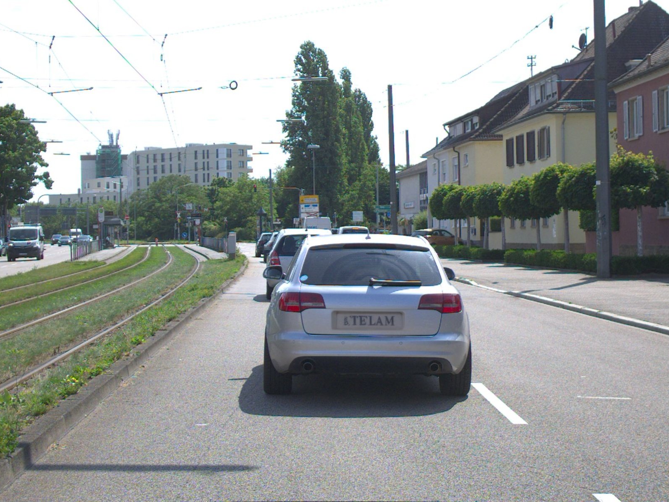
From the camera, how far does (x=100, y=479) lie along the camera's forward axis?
8.71 metres

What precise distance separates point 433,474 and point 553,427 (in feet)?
8.26

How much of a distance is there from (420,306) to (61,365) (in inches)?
206

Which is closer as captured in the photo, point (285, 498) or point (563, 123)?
point (285, 498)

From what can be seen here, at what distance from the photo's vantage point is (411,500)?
8.11 metres

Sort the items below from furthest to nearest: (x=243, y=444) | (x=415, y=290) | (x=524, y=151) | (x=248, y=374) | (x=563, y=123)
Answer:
(x=524, y=151) > (x=563, y=123) > (x=248, y=374) > (x=415, y=290) > (x=243, y=444)

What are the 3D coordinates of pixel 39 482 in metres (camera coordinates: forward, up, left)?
(8.58, -1.38, 1.76)

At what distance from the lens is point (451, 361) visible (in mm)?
11664

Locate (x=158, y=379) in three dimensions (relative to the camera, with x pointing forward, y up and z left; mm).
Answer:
(14401, -1279, 1766)

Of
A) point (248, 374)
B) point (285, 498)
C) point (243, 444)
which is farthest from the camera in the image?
point (248, 374)

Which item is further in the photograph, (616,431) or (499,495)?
(616,431)

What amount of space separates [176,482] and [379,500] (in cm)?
132

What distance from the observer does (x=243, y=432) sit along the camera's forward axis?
35.0 ft

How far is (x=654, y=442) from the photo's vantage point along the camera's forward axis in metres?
10.3

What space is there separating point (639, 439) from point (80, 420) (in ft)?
13.6

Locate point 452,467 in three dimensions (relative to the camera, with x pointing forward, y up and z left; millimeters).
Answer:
(9131, -1372, -749)

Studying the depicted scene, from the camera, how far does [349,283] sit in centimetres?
1257

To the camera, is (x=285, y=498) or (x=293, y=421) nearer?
(x=285, y=498)

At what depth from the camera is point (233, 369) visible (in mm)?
15378

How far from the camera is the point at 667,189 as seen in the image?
42.4 metres

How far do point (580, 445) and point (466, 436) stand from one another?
2.80 ft

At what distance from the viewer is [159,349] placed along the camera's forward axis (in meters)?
16.7

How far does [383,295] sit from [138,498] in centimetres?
402
